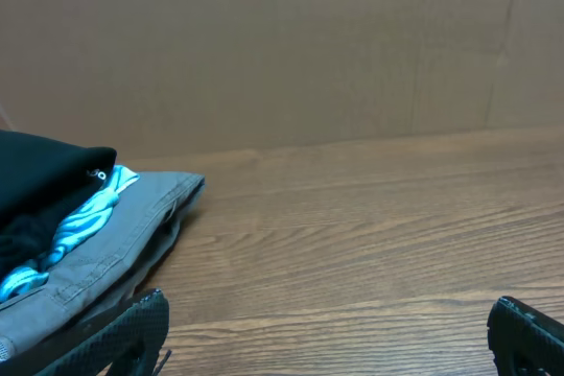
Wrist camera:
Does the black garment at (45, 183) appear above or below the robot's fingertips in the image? above
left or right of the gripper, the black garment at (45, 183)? left
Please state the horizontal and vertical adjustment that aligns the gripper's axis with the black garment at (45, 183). 24 centimeters to the left; 5 centimeters down
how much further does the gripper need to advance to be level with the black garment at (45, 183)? around 19 centimeters
